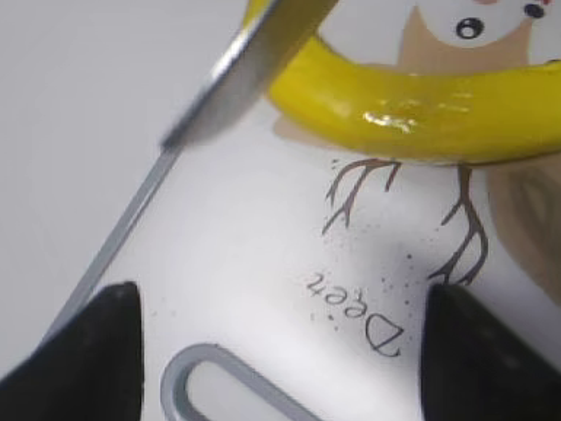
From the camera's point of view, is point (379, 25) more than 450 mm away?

No

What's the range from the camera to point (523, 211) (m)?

0.293 m

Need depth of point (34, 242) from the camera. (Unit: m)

0.343 m

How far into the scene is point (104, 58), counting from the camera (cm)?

34.3 cm

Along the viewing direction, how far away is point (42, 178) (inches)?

13.6 in

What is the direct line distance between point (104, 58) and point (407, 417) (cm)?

21.2 cm

